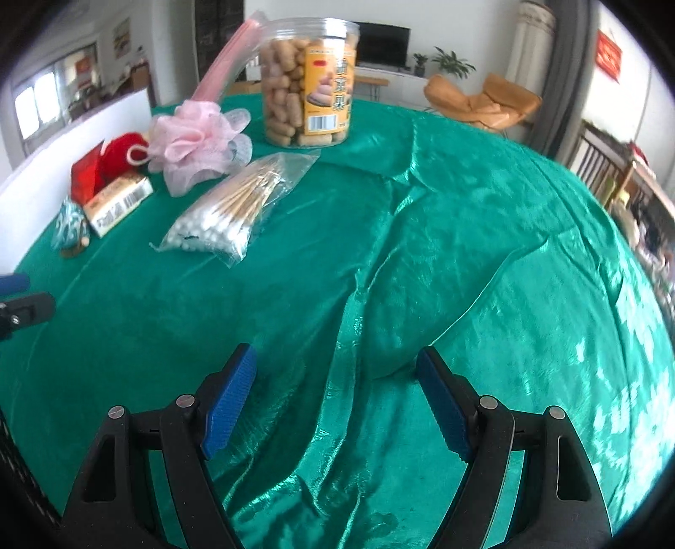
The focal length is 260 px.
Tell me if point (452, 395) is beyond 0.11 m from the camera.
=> no
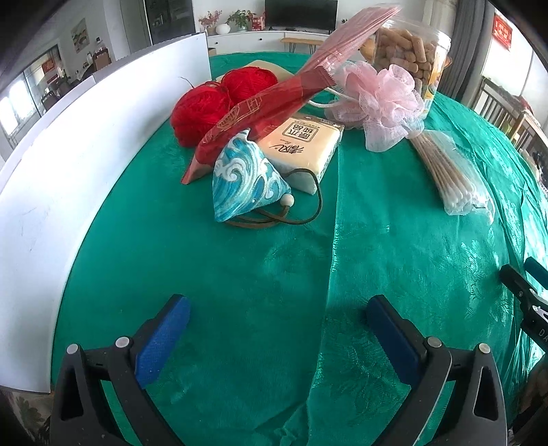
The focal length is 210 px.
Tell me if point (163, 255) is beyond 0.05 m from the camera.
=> yes
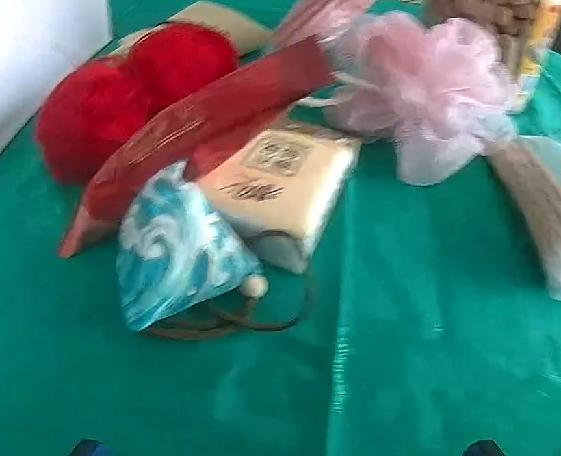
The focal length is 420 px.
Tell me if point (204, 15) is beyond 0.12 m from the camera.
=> yes
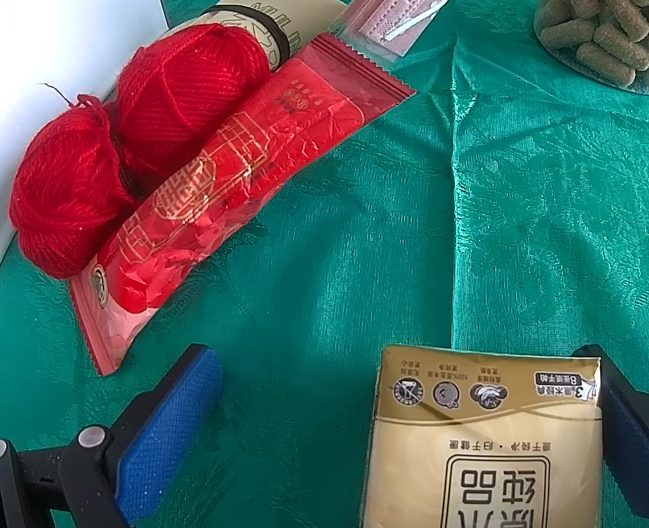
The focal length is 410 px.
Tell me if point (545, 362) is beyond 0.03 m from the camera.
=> yes
